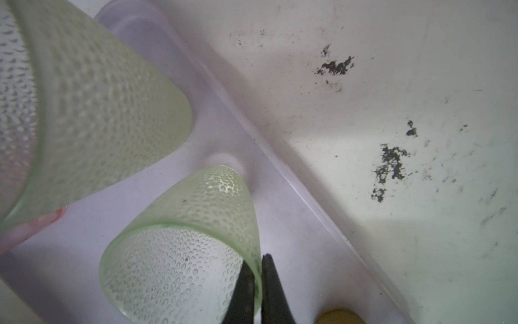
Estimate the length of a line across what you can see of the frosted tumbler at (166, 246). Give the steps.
Physical size ~ 6.7 cm
Endpoints: (106, 249), (259, 243)
Size in the image = sqrt((259 - 106)**2 + (249 - 243)**2) = 153 px
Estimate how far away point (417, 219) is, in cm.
15.8
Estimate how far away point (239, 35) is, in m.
0.14
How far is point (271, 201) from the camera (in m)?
0.16
